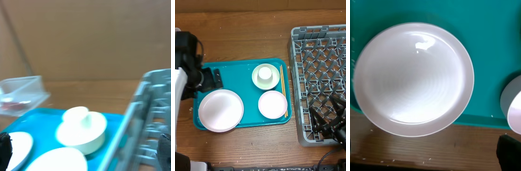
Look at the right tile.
camera range to the large white plate at column 413, row 78 (inches): 10.1
the large white plate at column 413, row 78 span across (inches): 7.4
